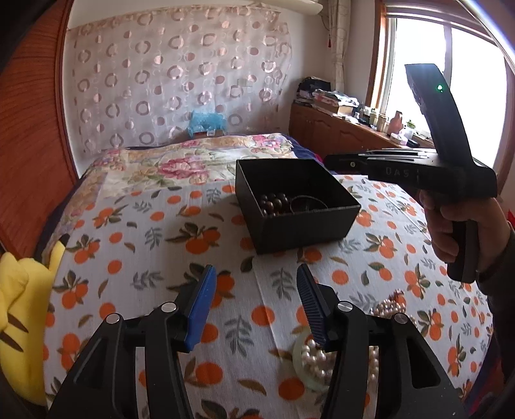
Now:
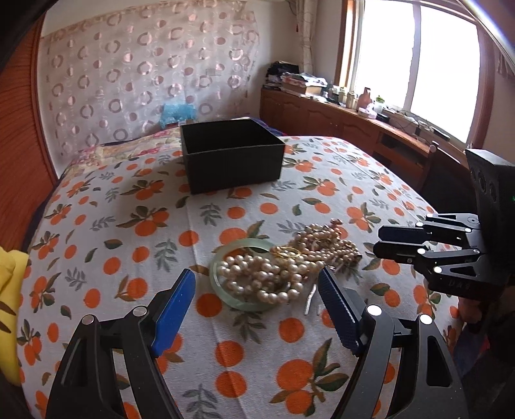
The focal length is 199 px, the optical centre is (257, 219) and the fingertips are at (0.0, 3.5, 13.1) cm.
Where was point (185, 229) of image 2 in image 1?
[257, 304]
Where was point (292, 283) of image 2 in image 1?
[372, 367]
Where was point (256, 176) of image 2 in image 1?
[327, 237]
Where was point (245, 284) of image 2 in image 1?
[327, 368]
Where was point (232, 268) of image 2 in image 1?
[318, 357]
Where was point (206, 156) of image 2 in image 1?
[284, 219]
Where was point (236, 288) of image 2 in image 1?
[318, 372]
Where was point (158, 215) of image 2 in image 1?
[220, 280]
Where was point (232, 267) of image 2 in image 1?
[317, 353]
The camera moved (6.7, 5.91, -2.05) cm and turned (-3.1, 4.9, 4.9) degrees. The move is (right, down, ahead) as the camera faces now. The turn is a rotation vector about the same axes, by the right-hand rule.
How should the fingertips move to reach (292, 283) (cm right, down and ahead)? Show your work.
Match in image 1: (372, 367)
Lens distortion: too large to triangulate
Depth: about 14.3 cm
Right of the camera: about 2.7 cm
Down from the camera: about 4.8 cm
Offset = (right, down, depth) - fingertips = (2.7, 4.8, 14.3) - (0.0, 3.5, 13.1) = (2.7, 1.3, 1.2) cm
Between the fingers? maybe
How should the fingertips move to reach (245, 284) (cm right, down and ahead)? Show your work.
Match in image 1: (327, 368)
Lens distortion: too large to triangulate
Depth: about 15.3 cm
Right of the camera: about -0.9 cm
Down from the camera: about 5.2 cm
Offset = (right, down, depth) - fingertips = (-0.9, 5.2, 15.3) - (0.0, 3.5, 13.1) = (-0.9, 1.7, 2.2) cm
Between the fingers? no
